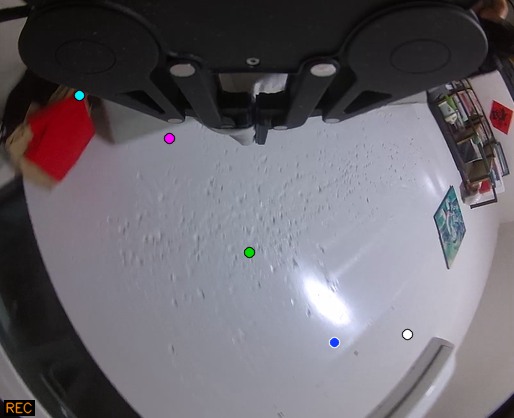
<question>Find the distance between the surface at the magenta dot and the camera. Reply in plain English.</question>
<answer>I'd estimate 73.0 cm.</answer>
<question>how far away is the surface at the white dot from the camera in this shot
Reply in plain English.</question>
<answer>Estimated at 104.3 cm.</answer>
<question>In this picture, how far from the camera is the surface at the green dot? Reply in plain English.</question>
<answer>78.0 cm, roughly.</answer>
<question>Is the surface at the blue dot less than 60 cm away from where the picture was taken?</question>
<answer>no</answer>
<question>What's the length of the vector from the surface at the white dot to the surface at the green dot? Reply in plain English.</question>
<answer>110.0 cm or so.</answer>
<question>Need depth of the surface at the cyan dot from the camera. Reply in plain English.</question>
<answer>The depth is 42.5 cm.</answer>
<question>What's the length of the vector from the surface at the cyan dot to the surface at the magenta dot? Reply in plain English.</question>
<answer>Close to 34.4 cm.</answer>
